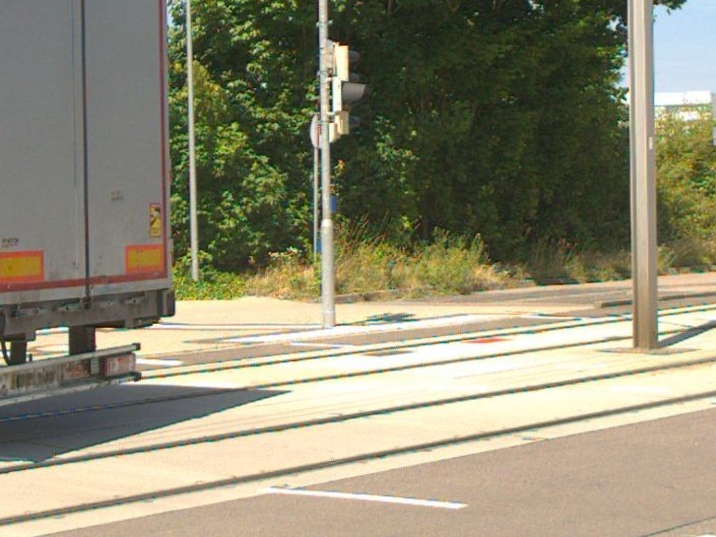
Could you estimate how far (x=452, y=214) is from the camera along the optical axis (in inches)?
1260

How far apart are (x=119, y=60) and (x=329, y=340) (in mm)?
8073

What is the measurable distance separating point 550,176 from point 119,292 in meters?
23.8

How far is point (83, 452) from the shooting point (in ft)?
37.3

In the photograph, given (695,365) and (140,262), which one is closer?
(140,262)

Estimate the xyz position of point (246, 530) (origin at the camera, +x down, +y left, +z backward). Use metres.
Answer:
(1.29, 0.58, -8.48)

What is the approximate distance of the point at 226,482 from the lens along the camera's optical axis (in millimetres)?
10019

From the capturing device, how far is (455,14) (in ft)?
101

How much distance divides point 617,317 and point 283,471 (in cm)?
1210

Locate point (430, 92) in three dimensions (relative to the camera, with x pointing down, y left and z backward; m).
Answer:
(-3.34, -1.44, -32.74)

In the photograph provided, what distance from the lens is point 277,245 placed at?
94.0 ft

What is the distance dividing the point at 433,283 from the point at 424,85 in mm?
4077

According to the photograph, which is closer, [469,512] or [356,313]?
[469,512]

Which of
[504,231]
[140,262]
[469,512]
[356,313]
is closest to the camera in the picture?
[469,512]

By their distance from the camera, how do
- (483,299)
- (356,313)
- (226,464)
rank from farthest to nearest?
(483,299)
(356,313)
(226,464)

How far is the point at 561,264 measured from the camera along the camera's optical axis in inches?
1280

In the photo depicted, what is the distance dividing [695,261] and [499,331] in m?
16.8

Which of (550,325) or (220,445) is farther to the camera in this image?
(550,325)

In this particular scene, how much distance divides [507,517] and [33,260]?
3677mm

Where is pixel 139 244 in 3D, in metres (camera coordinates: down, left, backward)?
(-0.16, 1.55, -11.62)

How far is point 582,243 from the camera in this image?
35026 millimetres

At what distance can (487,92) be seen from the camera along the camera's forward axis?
105 feet

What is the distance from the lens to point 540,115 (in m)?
33.2
